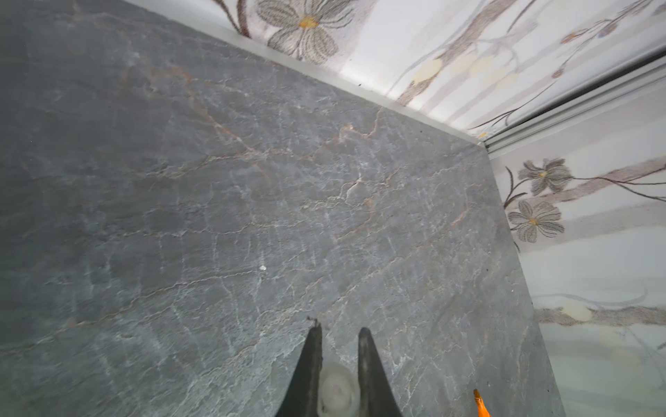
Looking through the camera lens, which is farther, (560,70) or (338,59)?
(560,70)

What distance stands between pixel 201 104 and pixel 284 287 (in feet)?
0.497

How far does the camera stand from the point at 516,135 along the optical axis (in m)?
0.590

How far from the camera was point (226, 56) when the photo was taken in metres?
0.209

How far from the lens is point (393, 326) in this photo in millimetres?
248

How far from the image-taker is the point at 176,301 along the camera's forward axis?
0.144 metres

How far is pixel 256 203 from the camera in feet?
0.628

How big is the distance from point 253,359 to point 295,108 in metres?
0.211

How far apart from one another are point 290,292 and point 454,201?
332 millimetres

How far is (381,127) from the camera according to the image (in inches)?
12.90

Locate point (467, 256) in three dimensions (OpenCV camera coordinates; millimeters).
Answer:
(213, 77, 385)

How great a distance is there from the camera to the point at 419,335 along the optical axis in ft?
0.879

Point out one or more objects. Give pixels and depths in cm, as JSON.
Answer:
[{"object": "whitish pen cap", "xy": [336, 391], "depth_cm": 6.5}]

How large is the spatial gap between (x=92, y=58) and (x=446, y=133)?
0.482 m

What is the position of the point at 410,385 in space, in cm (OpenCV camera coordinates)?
(7.5, 17.4, 24.2)

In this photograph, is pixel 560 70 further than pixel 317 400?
Yes

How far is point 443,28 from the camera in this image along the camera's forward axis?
0.301m

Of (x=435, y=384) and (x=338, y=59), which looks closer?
(x=435, y=384)
